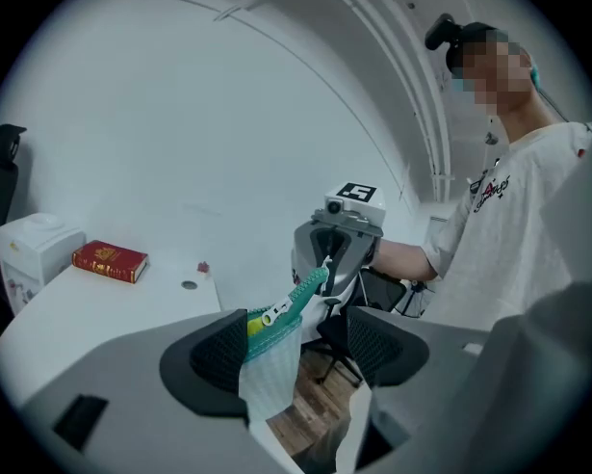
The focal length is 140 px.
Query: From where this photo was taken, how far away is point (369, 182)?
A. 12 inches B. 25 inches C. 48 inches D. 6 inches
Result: C.
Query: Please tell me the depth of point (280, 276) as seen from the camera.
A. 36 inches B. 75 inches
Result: A.
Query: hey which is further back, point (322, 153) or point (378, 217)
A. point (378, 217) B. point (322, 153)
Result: B.
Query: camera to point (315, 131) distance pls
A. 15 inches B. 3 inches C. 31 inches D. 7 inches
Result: C.
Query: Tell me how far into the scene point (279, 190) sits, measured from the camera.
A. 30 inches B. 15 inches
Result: A.
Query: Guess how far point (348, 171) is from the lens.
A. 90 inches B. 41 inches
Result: B.
